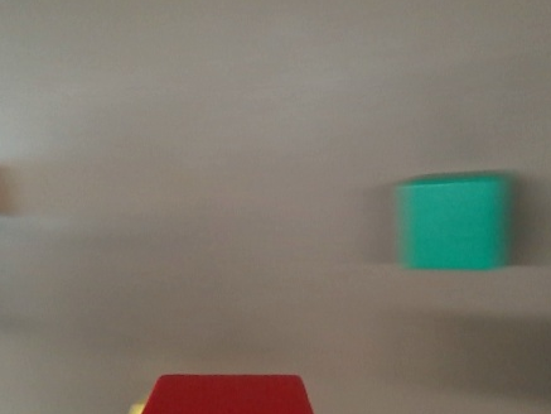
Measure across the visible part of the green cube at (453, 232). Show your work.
True size ≈ 5.0 cm
Edge pixels: (453, 176), (453, 269)
Size in the image = 269 − 176 = 93 px
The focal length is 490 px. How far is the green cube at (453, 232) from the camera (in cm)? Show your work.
Depth = focal length × true size ÷ size in the image = 490 × 5.0 ÷ 93 = 26.3 cm
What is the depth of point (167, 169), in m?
0.395
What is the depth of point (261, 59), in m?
0.337
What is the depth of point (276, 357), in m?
0.393
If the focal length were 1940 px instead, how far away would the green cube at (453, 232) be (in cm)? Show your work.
Depth = focal length × true size ÷ size in the image = 1940 × 5.0 ÷ 93 = 104.3 cm
